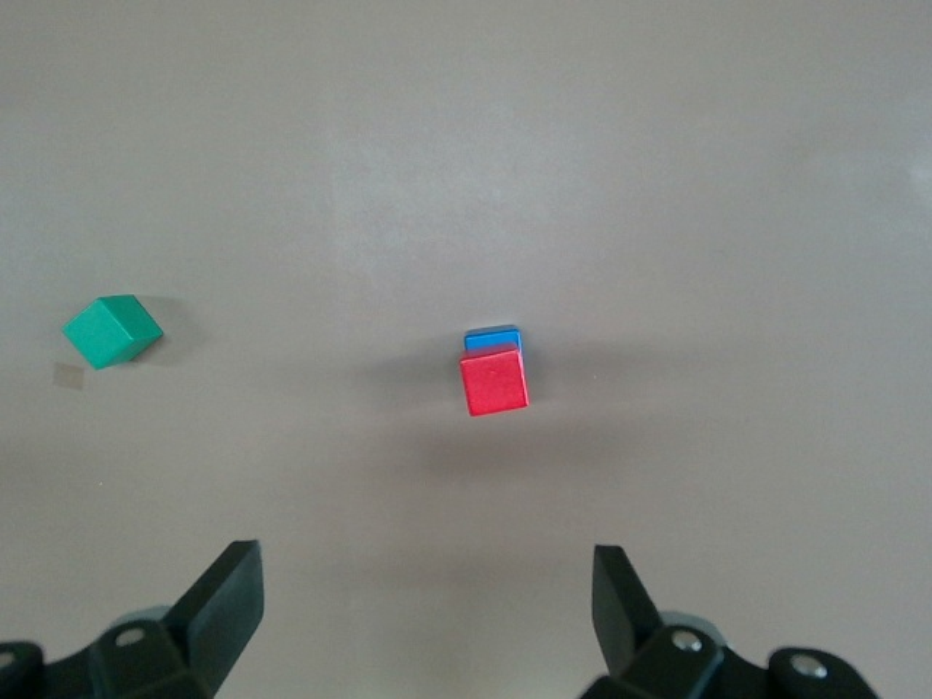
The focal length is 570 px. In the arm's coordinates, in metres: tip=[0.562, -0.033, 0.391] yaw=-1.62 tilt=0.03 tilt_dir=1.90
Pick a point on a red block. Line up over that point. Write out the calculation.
Red block: pixel (492, 370)
Spot straight below the gripper: (462, 379)
Gap right in the image ≈ 0.026 m
Gap up in the image ≈ 0.006 m
Image right, in the arm's axes = (cos(yaw), sin(yaw)) = (cos(-1.62), sin(-1.62)) = (-0.049, -0.999)
Image up, in the arm's axes = (-sin(yaw), cos(yaw)) = (0.999, -0.049)
Move = gap right · image right + gap up · image up = 0.026 · (-0.049, -0.999) + 0.006 · (0.999, -0.049) = (0.005, -0.026) m
New position = tip + move = (0.562, -0.033) + (0.005, -0.026) = (0.567, -0.059) m
Length of the move = √(0.005² + (-0.026)²) = 0.026 m
Lined up before moving (within 0.02 m)? 0.026 ≥ 0.02, so no
